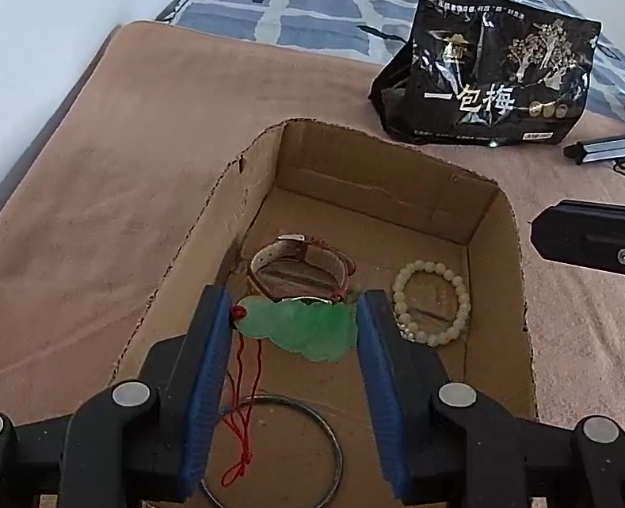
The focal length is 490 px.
how far away is the open cardboard box at [202, 226] from the camera in this shot
Round it. Answer in a sentence. That's 25 cm.
How far would I have to move to get from the green jade pendant at [301, 326] to the open cardboard box at [202, 226] in a straight line? Round it. Answer in a sentence. It comes to 14 cm.
Is the green jade pendant at [301, 326] more than 23 cm from where the picture was taken? No
What distance is the spot at [570, 128] from the camera at? Round it. Tell me briefly. Close to 49 cm.
If you measured from the camera, how much farther would the spot at [387, 43] be than the spot at [550, 82]? Round it. Tell me briefly. by 18 cm
